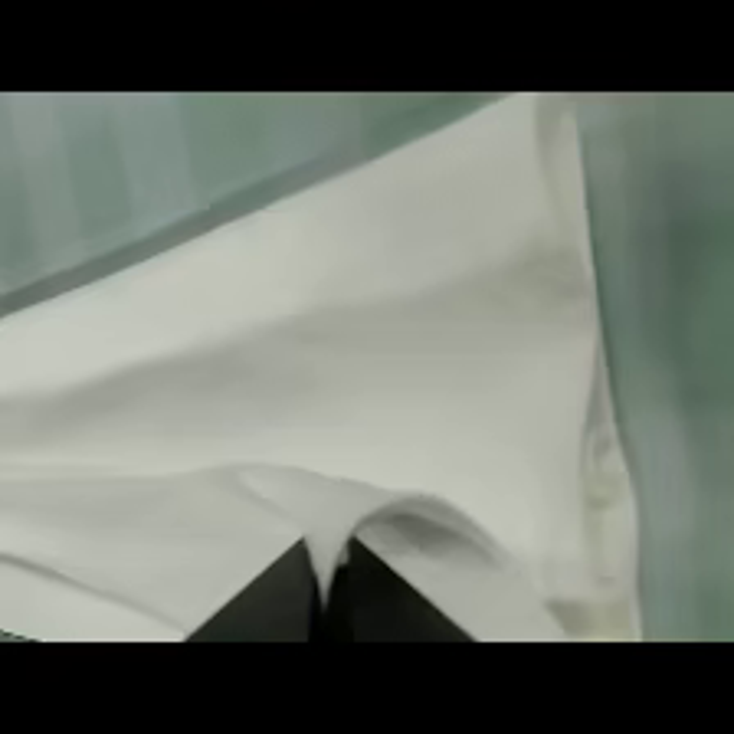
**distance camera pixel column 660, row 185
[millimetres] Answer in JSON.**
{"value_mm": 170}

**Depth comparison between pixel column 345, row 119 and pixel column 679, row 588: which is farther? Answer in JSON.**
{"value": "pixel column 345, row 119"}

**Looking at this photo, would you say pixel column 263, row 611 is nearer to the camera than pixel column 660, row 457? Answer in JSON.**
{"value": true}

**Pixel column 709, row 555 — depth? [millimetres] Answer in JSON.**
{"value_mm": 181}

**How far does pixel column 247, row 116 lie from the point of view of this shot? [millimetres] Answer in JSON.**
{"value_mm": 249}

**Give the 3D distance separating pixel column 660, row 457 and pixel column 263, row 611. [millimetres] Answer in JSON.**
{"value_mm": 106}

